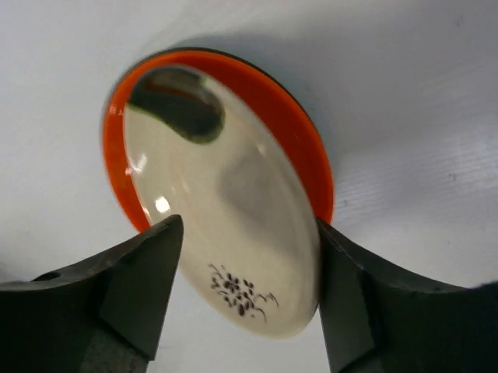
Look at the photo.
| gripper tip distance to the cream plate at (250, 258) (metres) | 0.02 |
